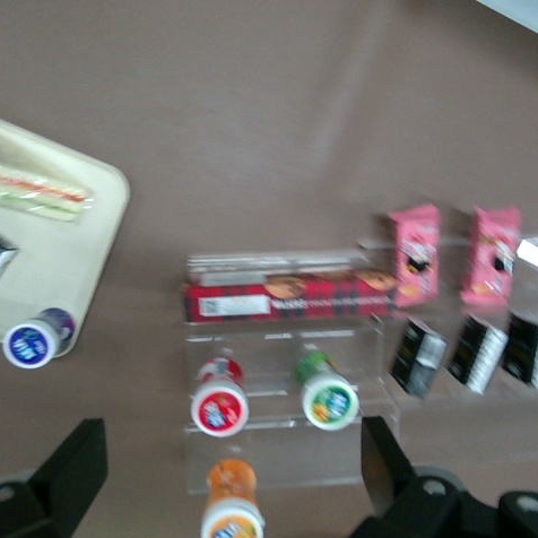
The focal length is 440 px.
Q1. Does the orange bottle at (x=232, y=509) lie on the left-hand or right-hand side of the gripper?
A1. Left

Q2. Measured only along the gripper's pointing direction, how far away from the fingertips is the orange bottle at (x=232, y=509)?
A2. About 21.1 cm

Q3. If I want the jaws centered on the orange bottle at (x=232, y=509) vertically in the wrist view, how far up or down do I go?
A3. Down 18.8 cm

